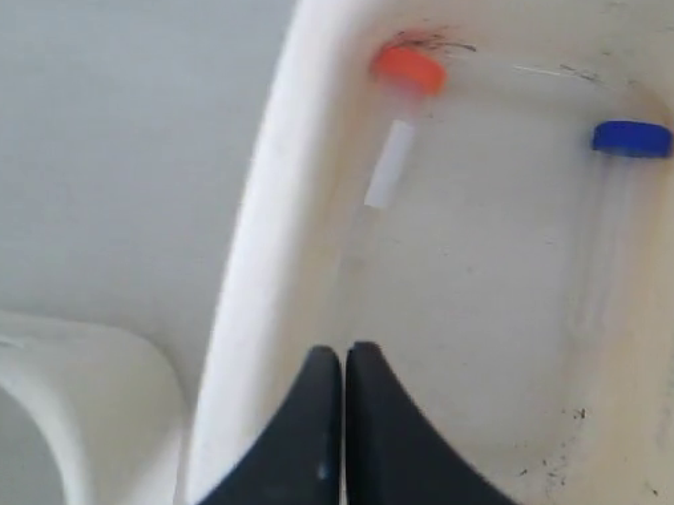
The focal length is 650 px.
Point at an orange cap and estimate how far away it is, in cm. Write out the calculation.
Pixel: (408, 68)
Edge pixels: (377, 54), (444, 81)
Span in pixels = √((444 − 377)² + (81 − 54)²) = 72 px
Real span ≈ 3.6 cm
Distance from the camera = focal length × real span ÷ span in pixels = 650 × 3.6 ÷ 72 = 32.5 cm
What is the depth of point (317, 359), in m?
0.109
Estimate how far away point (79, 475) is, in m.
0.221
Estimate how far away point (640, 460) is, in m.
0.287
